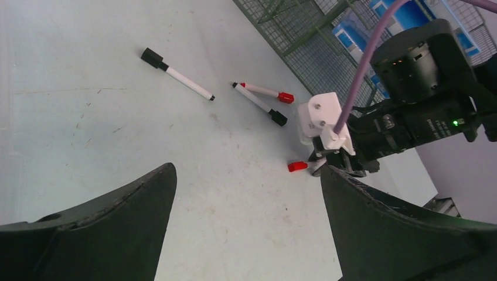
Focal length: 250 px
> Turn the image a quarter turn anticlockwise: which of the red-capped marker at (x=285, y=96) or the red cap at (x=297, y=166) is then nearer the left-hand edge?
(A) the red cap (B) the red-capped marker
B
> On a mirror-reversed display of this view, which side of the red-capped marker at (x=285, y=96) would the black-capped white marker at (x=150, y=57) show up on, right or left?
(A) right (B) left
A
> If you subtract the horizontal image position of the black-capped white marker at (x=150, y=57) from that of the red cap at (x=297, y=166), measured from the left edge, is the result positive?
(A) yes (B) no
A
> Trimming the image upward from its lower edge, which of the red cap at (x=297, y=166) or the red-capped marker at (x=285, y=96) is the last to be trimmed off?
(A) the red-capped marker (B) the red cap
A
